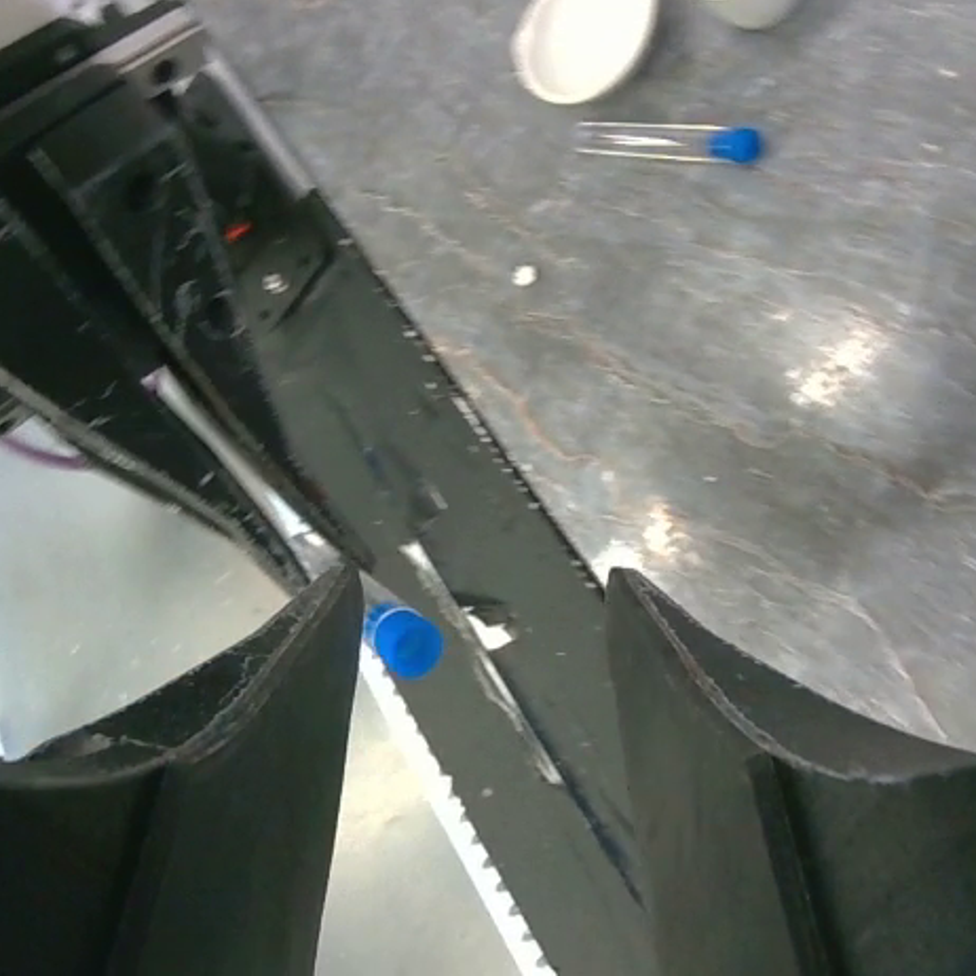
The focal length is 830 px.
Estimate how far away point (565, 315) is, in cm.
36.4
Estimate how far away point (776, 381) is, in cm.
30.7
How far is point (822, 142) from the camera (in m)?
0.305
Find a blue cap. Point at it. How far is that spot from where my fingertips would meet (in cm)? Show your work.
Where the fingertips would meet: at (483, 586), depth ≈ 14.9 cm
Blue cap: at (406, 639), depth ≈ 17.5 cm
Ahead = object depth − fingertip depth = 17.5 − 14.9 = 2.6 cm
Right of the fingertips ≈ -1.7 cm
Down from the fingertips ≈ 1.5 cm
Distance = √(ahead² + right² + down²) = √(2.6² + (-1.7)² + 1.5²) = 3.4 cm
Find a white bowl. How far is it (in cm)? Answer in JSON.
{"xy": [586, 30], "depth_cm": 35.7}
